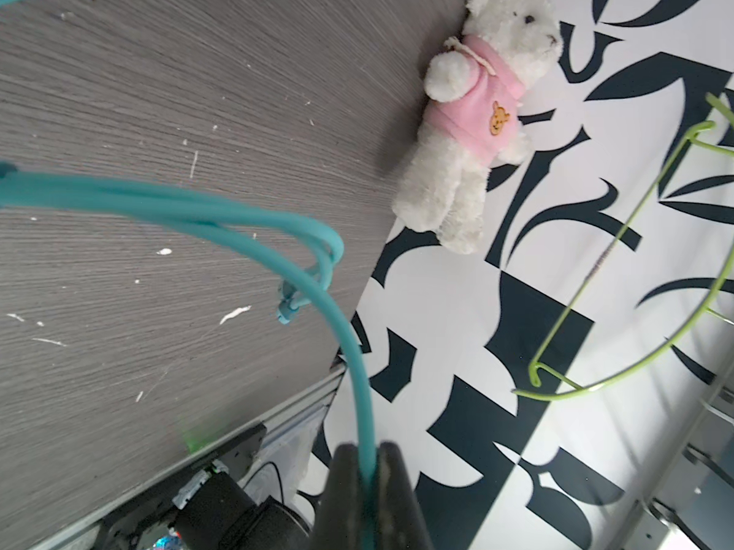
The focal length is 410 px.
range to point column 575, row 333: 22.7 inches
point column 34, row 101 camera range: 6.4 inches
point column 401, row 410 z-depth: 27.0 inches
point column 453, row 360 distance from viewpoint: 25.5 inches
